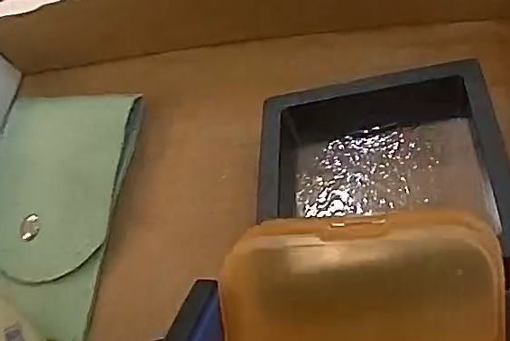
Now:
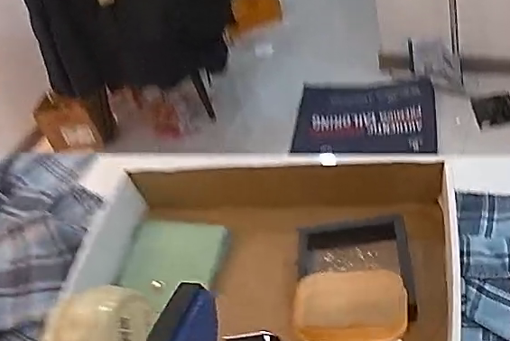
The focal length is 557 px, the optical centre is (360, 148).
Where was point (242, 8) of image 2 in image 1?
out of view
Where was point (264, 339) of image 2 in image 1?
out of view
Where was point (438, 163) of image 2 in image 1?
out of view
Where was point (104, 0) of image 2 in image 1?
out of view
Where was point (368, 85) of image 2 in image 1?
out of view
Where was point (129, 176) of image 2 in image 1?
out of view
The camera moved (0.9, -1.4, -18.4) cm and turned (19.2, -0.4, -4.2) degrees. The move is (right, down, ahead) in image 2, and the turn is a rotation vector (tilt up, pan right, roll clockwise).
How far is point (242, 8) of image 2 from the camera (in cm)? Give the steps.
Same point in image 1: out of view, so can't triangulate
Depth ≈ 223.3 cm
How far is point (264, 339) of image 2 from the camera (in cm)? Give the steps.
Same point in image 1: out of view, so can't triangulate
Depth ≈ 28.7 cm
